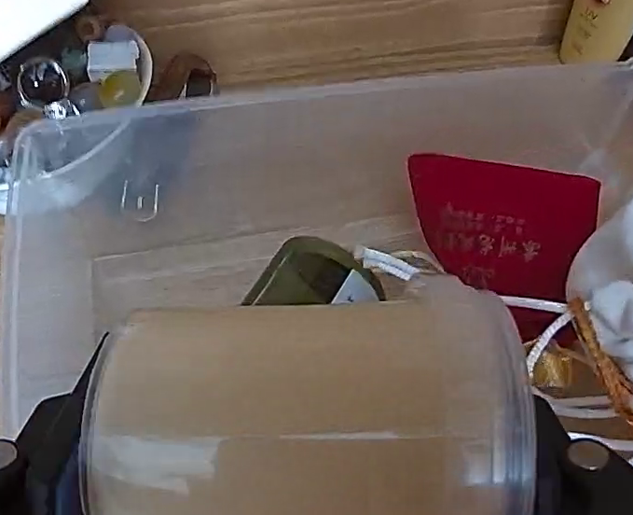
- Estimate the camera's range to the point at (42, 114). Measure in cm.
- Roughly 18.3 centimetres
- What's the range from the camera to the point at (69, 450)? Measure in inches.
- Roughly 3.1 inches
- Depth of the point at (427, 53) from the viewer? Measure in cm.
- Roughly 32.2 centimetres
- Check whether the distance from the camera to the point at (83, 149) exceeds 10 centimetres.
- Yes
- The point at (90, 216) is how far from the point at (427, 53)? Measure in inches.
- Roughly 8.7 inches
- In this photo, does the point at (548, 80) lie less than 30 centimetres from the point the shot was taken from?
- Yes
